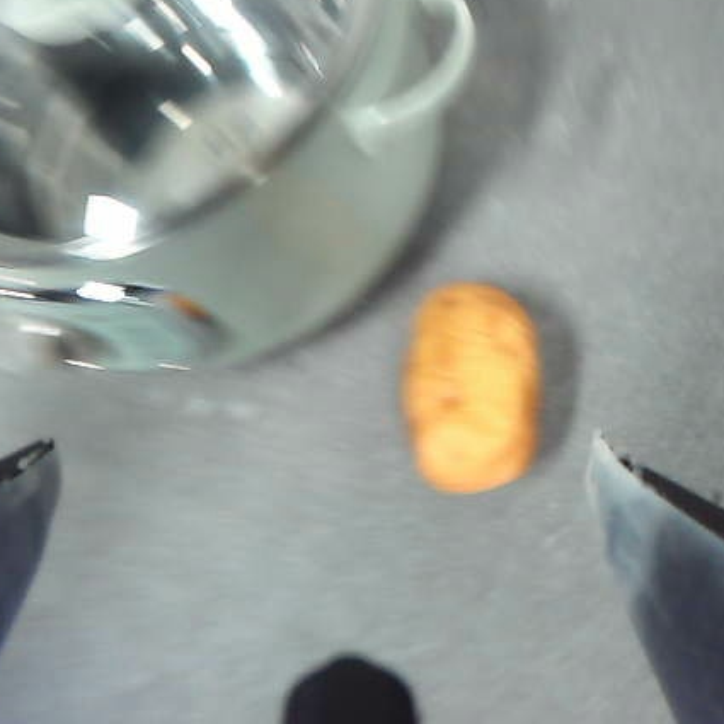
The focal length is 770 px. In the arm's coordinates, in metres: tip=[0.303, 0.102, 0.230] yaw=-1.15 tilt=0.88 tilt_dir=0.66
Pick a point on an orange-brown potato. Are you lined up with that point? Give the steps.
Orange-brown potato: pixel (472, 382)
Where the gripper would land if lowered straight down: (477, 607)
Offset right in the picture ≈ 0.010 m
Offset up in the picture ≈ 0.078 m
Picture right, in the arm's axes = (cos(yaw), sin(yaw)) = (cos(-1.15), sin(-1.15)) = (0.408, -0.913)
Picture up, in the arm's axes = (-sin(yaw), cos(yaw)) = (0.913, 0.408)
Move = offset right × picture right + offset up × picture up = 0.010 × (0.408, -0.913) + 0.078 × (0.913, 0.408) = (0.075, 0.023) m
New position = tip + move = (0.303, 0.102) + (0.075, 0.023) = (0.378, 0.125) m
Distance to move = √(0.075² + 0.023²) = 0.078 m
Lined up (within 0.02 m)? 0.078 ≥ 0.02, so no
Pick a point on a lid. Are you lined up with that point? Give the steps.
Lid: pixel (79, 120)
Where the gripper would land if lowered straight down: (477, 607)
Offset right in the picture ≈ -0.187 m
Offset up in the picture ≈ 0.241 m
Picture right, in the arm's axes = (cos(yaw), sin(yaw)) = (cos(-1.15), sin(-1.15)) = (0.408, -0.913)
Picture up, in the arm's axes = (-sin(yaw), cos(yaw)) = (0.913, 0.408)
Move = offset right × picture right + offset up × picture up = -0.187 × (0.408, -0.913) + 0.241 × (0.913, 0.408) = (0.144, 0.269) m
New position = tip + move = (0.303, 0.102) + (0.144, 0.269) = (0.447, 0.371) m
Distance to move = √(0.144² + 0.269²) = 0.305 m
Lined up (within 0.02 m)? 0.305 ≥ 0.02, so no
